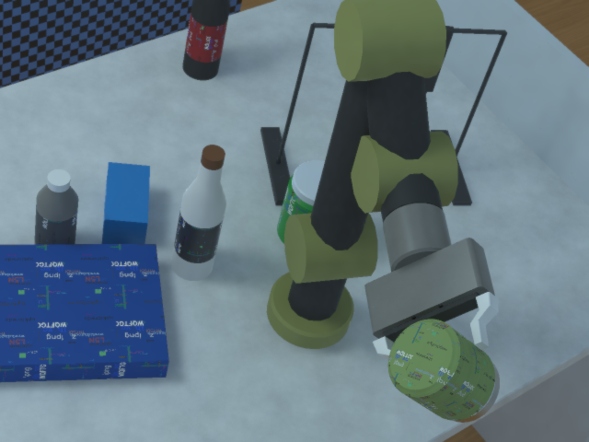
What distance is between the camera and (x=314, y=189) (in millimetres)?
1731

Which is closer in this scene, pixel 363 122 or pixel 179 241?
pixel 363 122

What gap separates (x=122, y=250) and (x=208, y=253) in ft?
0.39

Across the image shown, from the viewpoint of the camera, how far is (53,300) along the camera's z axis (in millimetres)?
1621

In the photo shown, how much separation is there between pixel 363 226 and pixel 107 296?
359 millimetres

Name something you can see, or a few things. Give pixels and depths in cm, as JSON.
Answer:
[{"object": "block", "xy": [126, 203], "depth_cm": 173.6}]

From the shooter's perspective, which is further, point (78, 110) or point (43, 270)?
point (78, 110)

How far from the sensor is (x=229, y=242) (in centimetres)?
179.6

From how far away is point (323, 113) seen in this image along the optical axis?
2016 mm

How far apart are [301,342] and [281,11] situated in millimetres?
726

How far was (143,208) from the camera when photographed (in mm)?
1736

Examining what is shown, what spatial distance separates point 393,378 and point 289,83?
34.63 inches

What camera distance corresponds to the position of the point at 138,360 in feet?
5.20

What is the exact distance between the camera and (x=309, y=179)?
174.2 centimetres

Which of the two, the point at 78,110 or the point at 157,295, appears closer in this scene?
the point at 157,295

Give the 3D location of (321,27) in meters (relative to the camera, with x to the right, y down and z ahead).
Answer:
(0.038, -0.269, 1.701)

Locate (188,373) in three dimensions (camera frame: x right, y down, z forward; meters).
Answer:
(-0.142, 0.203, 1.632)

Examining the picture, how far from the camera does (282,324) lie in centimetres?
167.8
